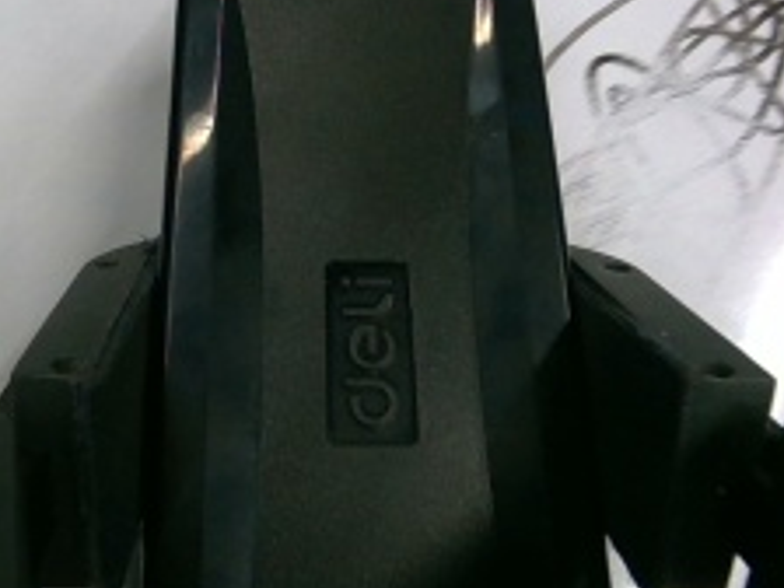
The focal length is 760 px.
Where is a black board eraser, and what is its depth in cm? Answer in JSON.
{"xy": [358, 288], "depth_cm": 7.9}
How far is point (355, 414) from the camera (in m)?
0.07
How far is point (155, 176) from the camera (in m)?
0.13
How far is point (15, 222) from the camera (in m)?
0.13
